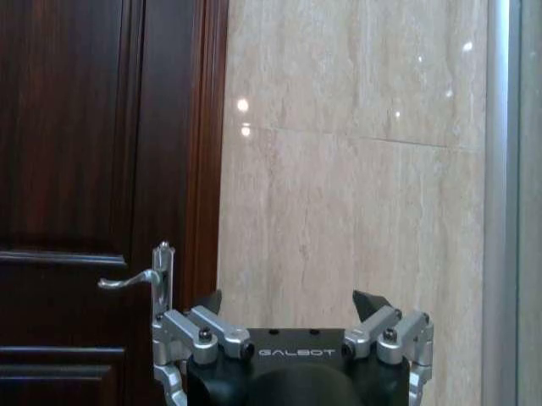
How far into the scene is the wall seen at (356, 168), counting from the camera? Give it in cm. around 50.2 centimetres
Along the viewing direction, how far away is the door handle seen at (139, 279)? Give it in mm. around 503 millimetres
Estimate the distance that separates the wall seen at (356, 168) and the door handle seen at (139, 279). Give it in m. around 0.424 metres
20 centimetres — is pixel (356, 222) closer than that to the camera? no
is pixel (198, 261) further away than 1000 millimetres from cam no
